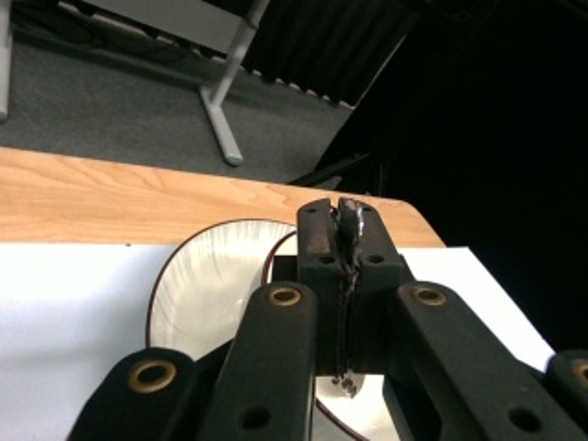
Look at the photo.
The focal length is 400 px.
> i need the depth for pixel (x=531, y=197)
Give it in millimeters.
~1019 mm
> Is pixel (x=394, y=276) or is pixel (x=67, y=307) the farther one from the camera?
pixel (x=67, y=307)
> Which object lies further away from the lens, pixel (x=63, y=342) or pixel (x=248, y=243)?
pixel (x=248, y=243)
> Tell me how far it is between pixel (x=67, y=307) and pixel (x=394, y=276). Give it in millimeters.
~167 mm
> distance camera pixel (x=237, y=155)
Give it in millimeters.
~1478 mm
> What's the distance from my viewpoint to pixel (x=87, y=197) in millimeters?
~264 mm
